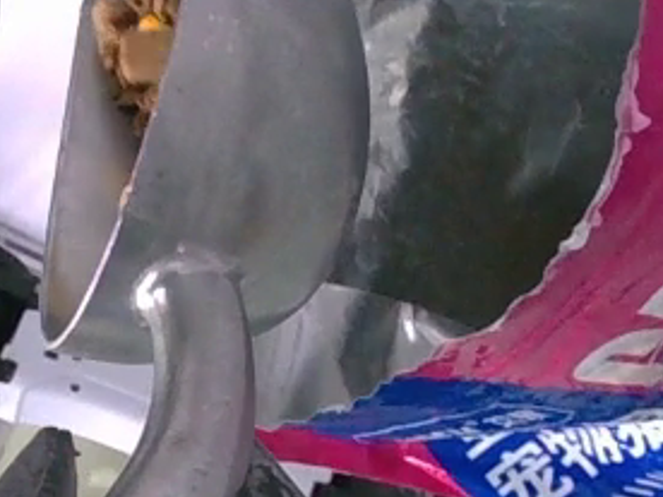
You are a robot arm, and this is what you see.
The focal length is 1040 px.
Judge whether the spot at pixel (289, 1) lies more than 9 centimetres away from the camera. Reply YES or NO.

YES

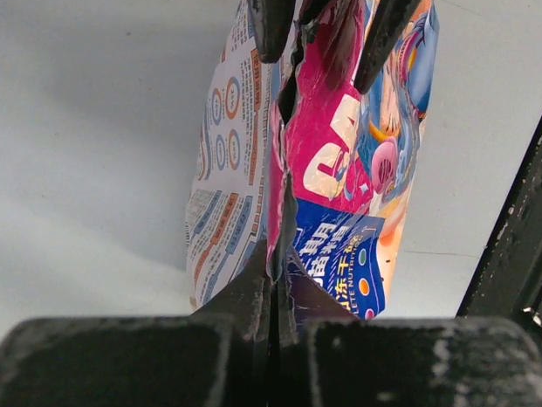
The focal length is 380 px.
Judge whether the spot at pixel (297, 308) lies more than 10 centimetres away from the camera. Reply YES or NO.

NO

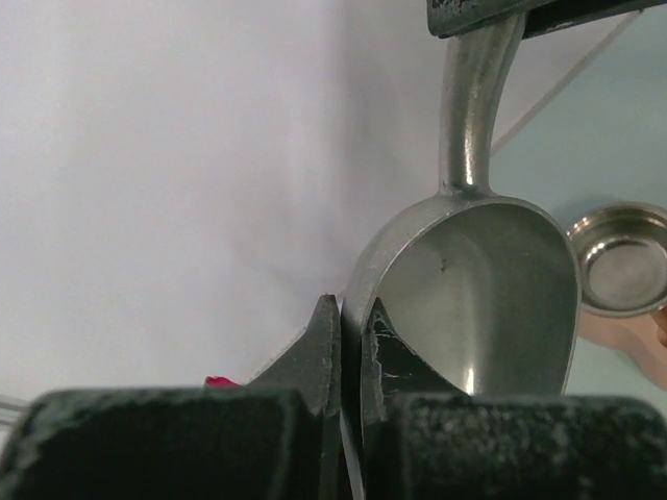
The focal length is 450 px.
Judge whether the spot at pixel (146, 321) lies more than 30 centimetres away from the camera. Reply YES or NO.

YES

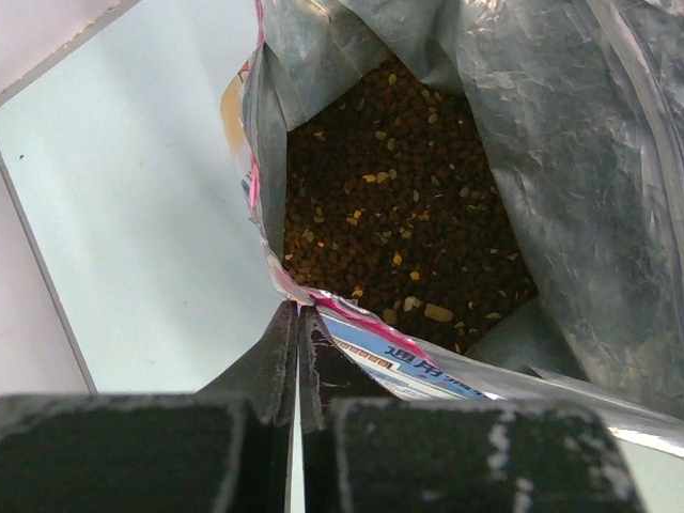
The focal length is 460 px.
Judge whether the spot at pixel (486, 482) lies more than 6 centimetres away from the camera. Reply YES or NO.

NO

